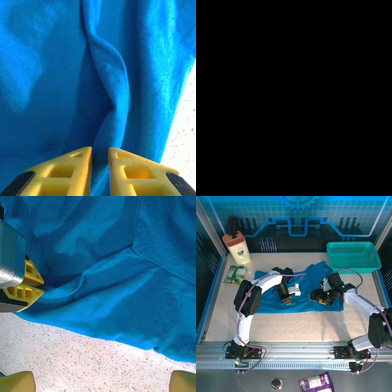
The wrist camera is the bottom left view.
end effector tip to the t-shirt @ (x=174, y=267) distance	11.2cm
